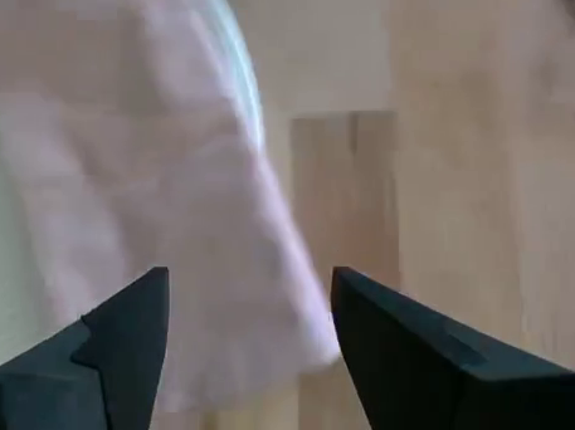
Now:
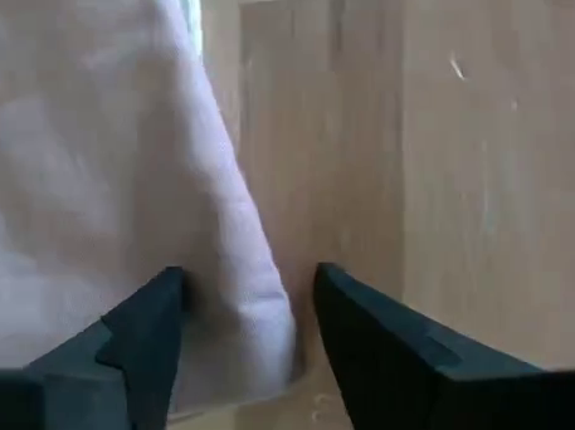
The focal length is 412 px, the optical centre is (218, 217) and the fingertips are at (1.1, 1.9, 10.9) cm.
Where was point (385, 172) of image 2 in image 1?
[385, 230]
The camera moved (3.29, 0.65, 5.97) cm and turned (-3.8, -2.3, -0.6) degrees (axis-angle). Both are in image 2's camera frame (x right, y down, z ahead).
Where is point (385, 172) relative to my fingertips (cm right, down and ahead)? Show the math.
Match in image 1: (385, 230)
Lens distortion: small
Without the rotation = (385, 230) rotated by (3.8, 2.3, 0.6) degrees = (405, 205)
Disparity in y = 205 − 172 = 33 px
Pixels from centre = 205 − 217 = -12 px
Depth = (focal length × move down − pixels from centre × move ahead) / disparity = (412 × 0.65 − (-12) × 5.97) / 33 = (267.8 − (-71.64)) / 33 = 339.44 / 33 = 10.3 cm
Right of the camera = (x − centre x) × depth / focal length = (385 − 218) × 10.3 / 412 = 4.2 cm
Down from the camera = (y − centre y) × depth / focal length = (172 − 217) × 10.3 / 412 = -1.1 cm
Offset = (right, down, depth) − fingertips = (4.2, -1.1, 10.3) − (1.1, 1.9, 10.9) = (3.1, -3.0, -0.6) cm
Between the fingers? no
